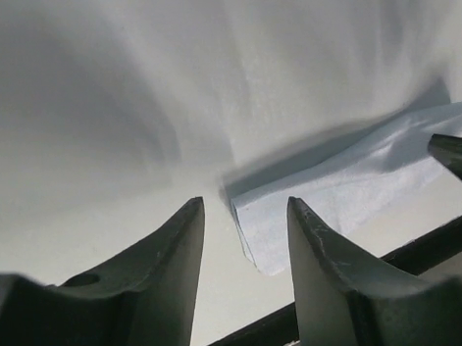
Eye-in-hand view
The cloth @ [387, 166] lies to the gripper's right.
The approach depth from the fingertips to the cloth is about 4.9 cm.
